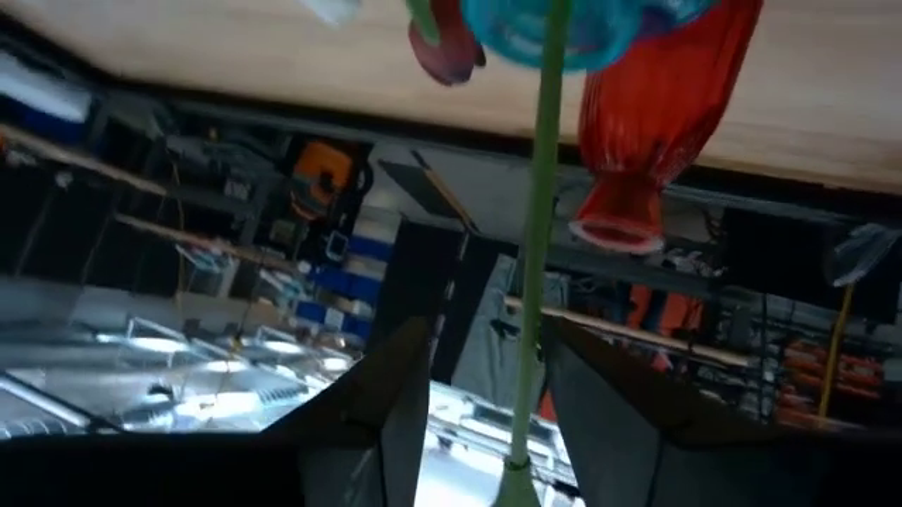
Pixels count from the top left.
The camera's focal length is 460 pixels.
in my own camera frame should I move up or down so I'm pointing straight at the blue vase at pixel column 505, row 21 Answer: Up.
Lining up with the red vase at pixel column 656, row 97 — what's the left/right and up/down move for the gripper, in cm? Answer: Right 6.4 centimeters, then up 5.4 centimeters.
What's the forward offset of the blue vase at pixel column 505, row 21 from the fingertips along the tool axis, in cm? Answer: 3.0 centimeters.
